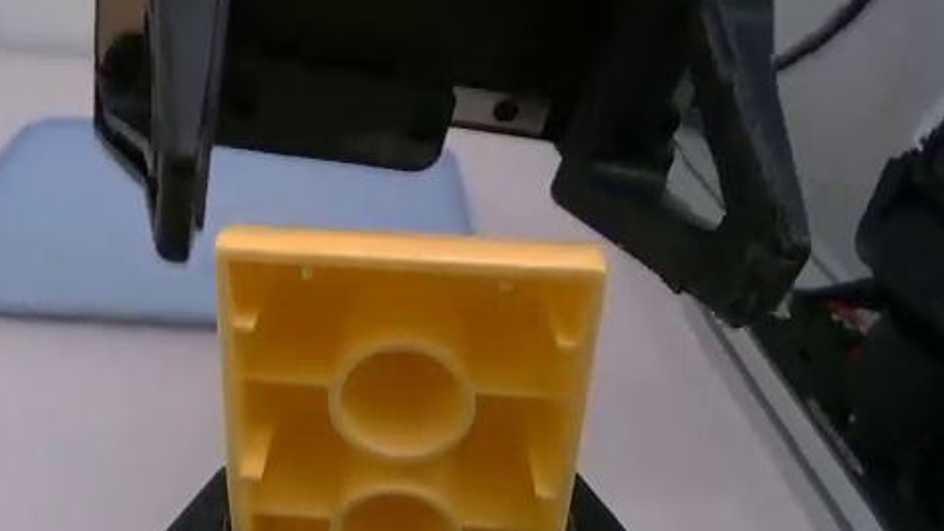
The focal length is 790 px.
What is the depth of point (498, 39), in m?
0.161
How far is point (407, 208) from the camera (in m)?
0.658
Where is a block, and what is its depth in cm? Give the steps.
Location: (407, 371)
Edge pixels: (227, 438), (574, 461)
Size in the image = sqrt((574 - 227)^2 + (461 - 438)^2) = 348 px
Physical size ≈ 3.1 cm
Distance = focal length * physical size / size in the image = 790 * 3.1 / 348 = 7.0 cm
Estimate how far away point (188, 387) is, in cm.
45.7
